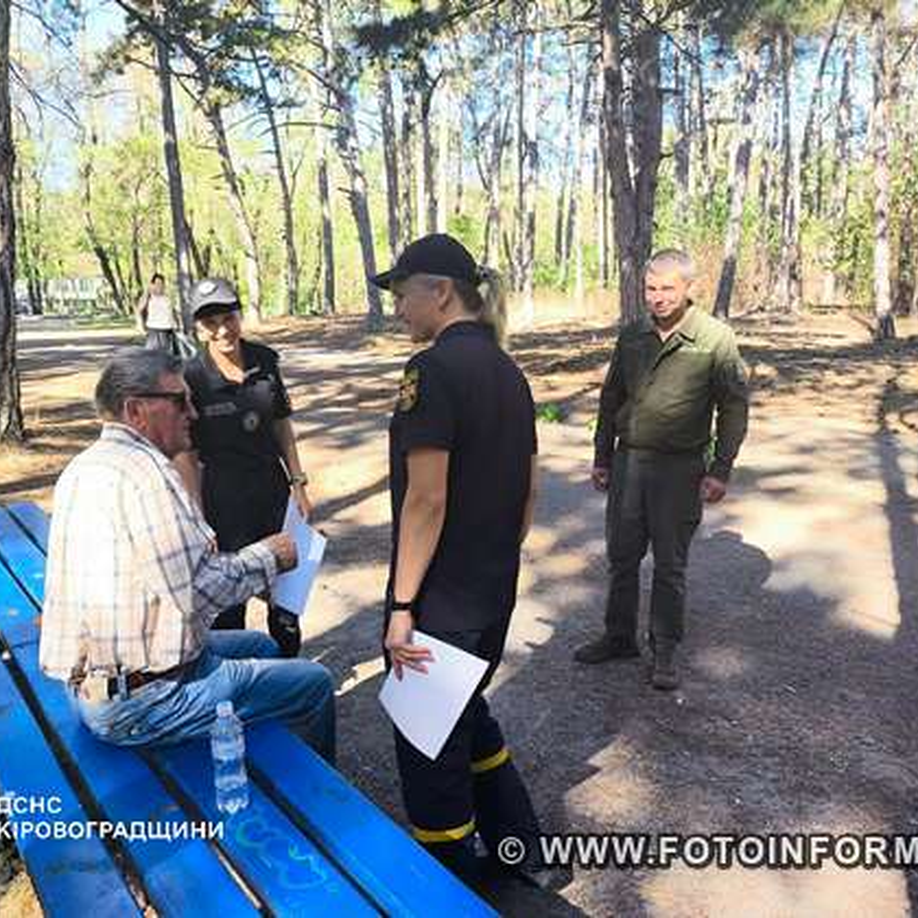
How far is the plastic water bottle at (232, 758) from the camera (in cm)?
214.3
